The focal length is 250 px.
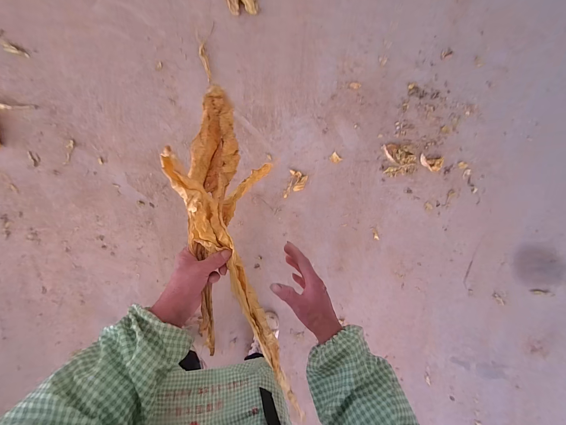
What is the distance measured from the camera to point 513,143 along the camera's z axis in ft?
3.856

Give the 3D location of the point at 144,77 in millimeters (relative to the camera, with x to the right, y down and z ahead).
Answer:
(-548, -532, 986)

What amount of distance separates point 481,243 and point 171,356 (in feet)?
4.400

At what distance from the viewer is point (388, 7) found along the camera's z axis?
109.1 centimetres

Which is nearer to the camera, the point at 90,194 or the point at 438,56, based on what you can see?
the point at 90,194

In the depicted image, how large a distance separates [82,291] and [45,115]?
0.684m

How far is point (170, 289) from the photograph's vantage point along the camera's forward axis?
0.340 m

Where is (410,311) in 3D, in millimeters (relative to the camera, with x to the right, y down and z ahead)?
(559, 434, 1095)

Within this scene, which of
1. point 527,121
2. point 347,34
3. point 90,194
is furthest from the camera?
point 527,121

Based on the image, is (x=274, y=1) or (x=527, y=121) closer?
(x=274, y=1)

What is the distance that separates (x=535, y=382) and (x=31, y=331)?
7.161 feet

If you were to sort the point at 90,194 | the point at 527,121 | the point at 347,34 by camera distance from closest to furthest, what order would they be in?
the point at 90,194
the point at 347,34
the point at 527,121

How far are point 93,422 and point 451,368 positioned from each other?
4.448 feet

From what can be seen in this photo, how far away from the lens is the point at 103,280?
3.178ft

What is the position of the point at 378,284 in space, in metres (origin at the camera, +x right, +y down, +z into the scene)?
(0.414, 0.309, 1.082)

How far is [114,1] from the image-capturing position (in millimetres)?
971

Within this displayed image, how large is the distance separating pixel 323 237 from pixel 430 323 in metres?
0.619

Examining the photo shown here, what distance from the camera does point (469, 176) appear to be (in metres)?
1.149

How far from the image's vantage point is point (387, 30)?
107.8cm

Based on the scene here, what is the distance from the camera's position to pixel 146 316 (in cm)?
31.2

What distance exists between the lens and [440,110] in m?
1.126

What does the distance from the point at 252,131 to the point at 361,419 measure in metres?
0.948

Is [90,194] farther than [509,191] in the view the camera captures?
No
